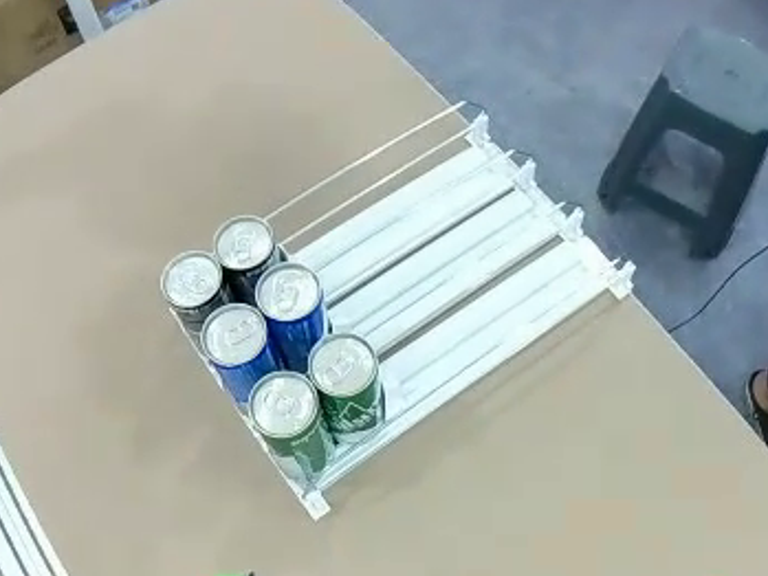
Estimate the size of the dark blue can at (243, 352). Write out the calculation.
True size: about 6.1 cm
Opposite edges: (219, 311), (259, 379)
Apparent size = sqrt((259 - 219)^2 + (379 - 311)^2) = 79 px
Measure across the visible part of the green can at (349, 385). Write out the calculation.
True size: about 4.5 cm
Opposite edges: (320, 395), (379, 376)
Apparent size = sqrt((379 - 320)^2 + (395 - 376)^2) = 62 px
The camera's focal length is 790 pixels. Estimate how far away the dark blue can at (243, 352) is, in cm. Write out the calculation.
Distance = focal length * true size / apparent size = 790 * 6.1 / 79 = 61.0 cm
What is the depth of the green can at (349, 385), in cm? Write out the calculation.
Distance = focal length * true size / apparent size = 790 * 4.5 / 62 = 57.3 cm
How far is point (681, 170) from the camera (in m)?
1.88
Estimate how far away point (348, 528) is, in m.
0.68
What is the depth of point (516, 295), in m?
0.76
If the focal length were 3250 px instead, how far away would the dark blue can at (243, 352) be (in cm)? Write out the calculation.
Distance = focal length * true size / apparent size = 3250 * 6.1 / 79 = 250.9 cm
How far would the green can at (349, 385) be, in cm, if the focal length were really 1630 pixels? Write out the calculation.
Distance = focal length * true size / apparent size = 1630 * 4.5 / 62 = 118.3 cm
